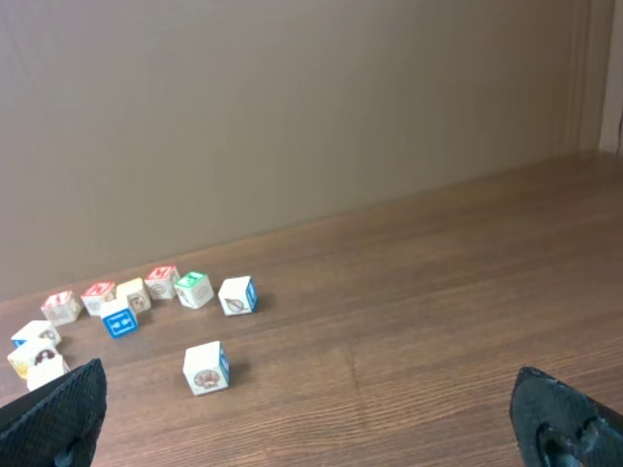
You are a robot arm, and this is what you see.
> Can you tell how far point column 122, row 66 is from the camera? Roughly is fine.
53 cm
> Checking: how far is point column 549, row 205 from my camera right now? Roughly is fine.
54 cm
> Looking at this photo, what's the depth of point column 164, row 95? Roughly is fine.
55 cm
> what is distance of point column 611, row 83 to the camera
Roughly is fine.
63 cm
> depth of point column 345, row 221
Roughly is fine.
63 cm
